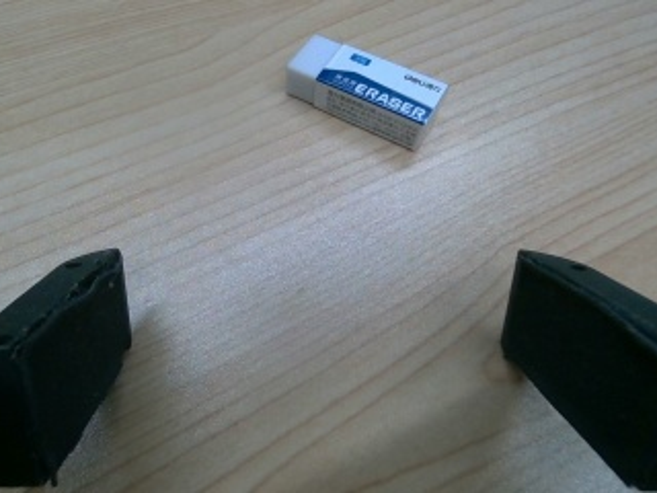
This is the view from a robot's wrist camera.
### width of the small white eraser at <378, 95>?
2.0 cm.

